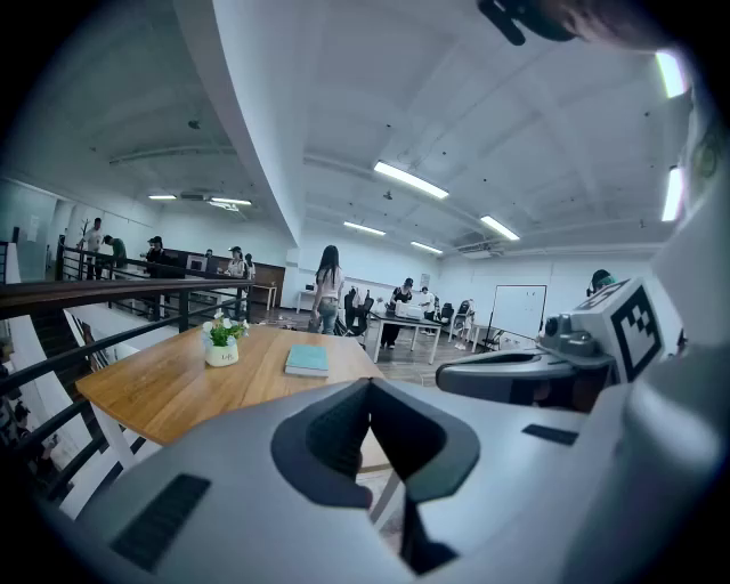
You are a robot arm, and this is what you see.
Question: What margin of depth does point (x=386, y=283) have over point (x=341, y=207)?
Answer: roughly 1.14 meters

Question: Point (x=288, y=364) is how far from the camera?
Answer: roughly 0.57 meters

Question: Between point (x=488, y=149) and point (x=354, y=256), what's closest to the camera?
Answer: point (x=488, y=149)

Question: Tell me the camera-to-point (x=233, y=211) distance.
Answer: roughly 4.09 meters

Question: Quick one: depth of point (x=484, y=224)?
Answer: roughly 3.57 meters

